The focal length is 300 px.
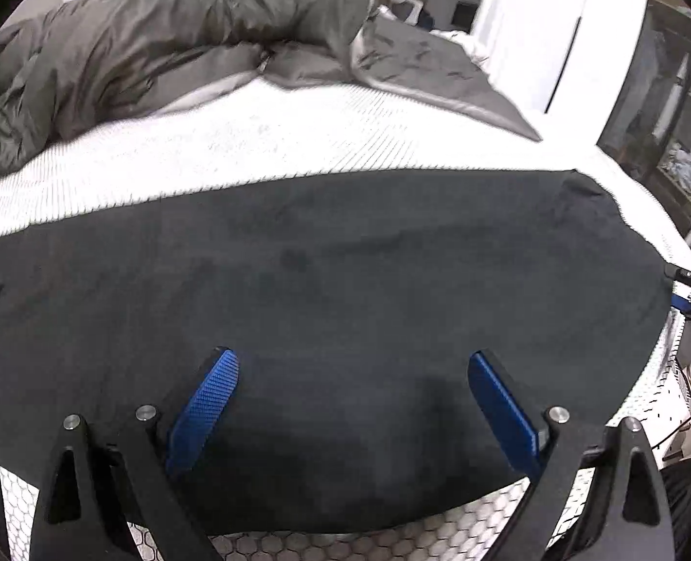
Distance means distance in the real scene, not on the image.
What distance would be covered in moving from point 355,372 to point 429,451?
62 millimetres

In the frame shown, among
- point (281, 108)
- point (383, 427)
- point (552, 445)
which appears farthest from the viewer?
point (281, 108)

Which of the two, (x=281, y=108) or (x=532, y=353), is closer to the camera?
(x=532, y=353)

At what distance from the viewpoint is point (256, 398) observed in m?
0.148

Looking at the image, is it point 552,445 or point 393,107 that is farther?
point 393,107

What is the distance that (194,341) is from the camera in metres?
0.164

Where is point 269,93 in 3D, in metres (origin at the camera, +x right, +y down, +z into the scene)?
(-0.174, -0.417, 0.561)

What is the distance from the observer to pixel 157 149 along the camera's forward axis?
0.357 m

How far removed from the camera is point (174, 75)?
0.437m

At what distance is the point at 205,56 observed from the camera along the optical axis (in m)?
0.474

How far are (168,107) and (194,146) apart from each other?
0.689 feet

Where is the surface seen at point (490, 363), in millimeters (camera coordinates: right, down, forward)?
(55, 32, 101)

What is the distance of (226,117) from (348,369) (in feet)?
1.648

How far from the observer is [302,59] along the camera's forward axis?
58.3 cm

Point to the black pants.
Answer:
(341, 302)

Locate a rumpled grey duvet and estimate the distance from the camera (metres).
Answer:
(166, 54), 0.402 metres

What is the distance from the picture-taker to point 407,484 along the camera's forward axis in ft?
0.411

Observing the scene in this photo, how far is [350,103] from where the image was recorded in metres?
0.562

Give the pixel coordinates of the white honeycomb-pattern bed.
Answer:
(263, 146)

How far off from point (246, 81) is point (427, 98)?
45.9 centimetres
